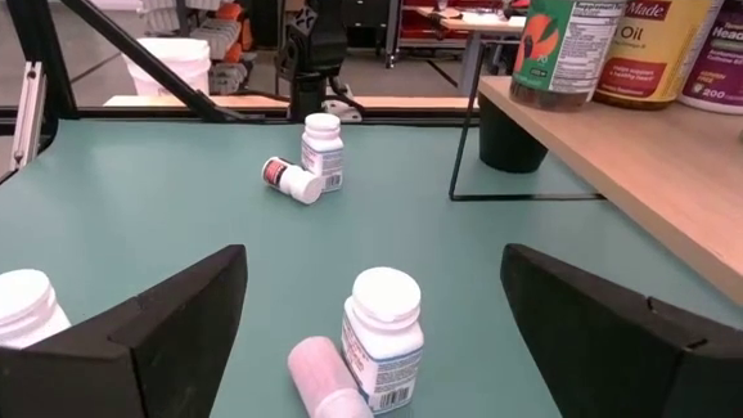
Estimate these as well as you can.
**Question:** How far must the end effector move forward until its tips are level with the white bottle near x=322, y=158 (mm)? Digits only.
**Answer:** 348

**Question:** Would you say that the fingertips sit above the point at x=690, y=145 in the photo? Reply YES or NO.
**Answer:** NO

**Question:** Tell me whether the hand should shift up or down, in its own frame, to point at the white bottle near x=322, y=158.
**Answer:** down

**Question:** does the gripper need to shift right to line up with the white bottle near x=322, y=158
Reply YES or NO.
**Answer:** NO

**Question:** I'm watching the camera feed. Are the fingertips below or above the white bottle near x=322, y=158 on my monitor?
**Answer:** below

